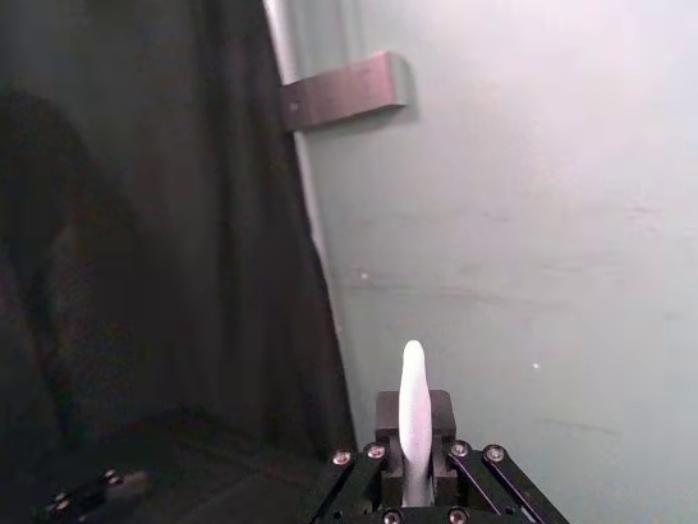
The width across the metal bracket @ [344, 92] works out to 9.1cm.
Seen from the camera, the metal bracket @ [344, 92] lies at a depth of 88.9cm.
